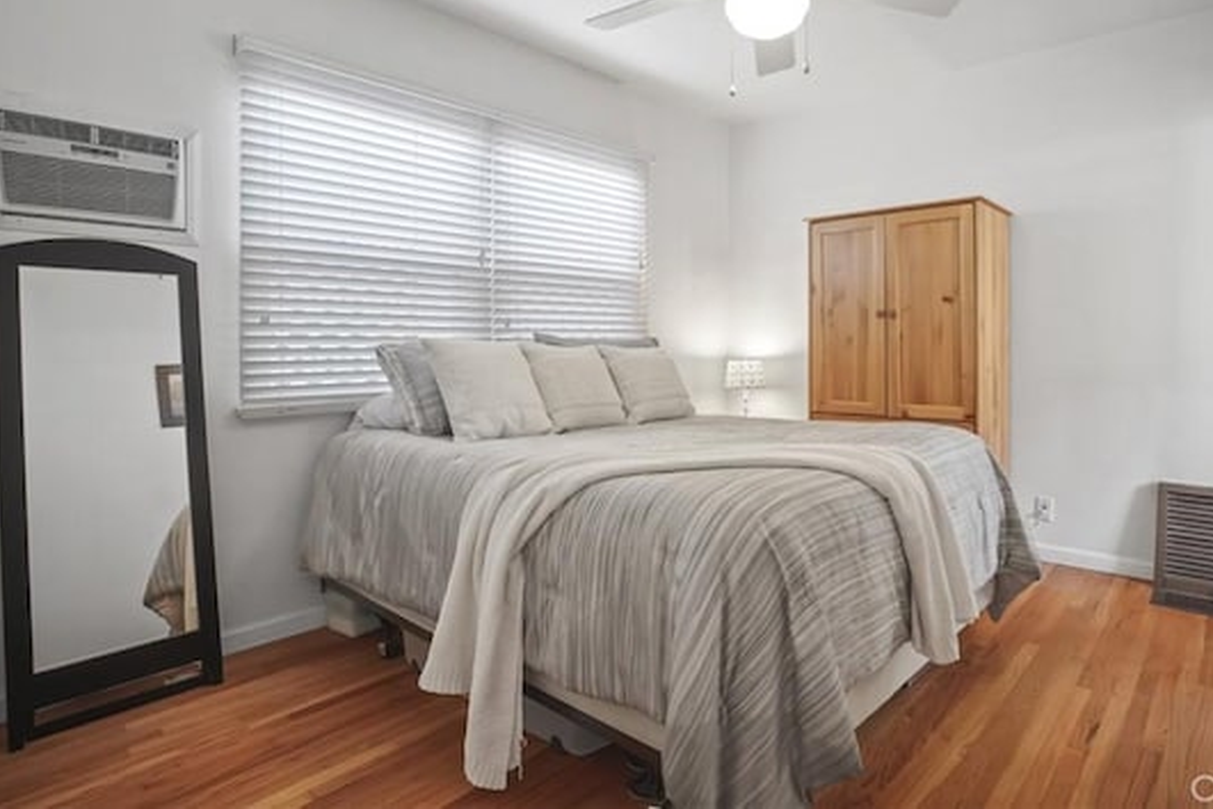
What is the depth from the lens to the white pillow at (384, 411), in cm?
274.4
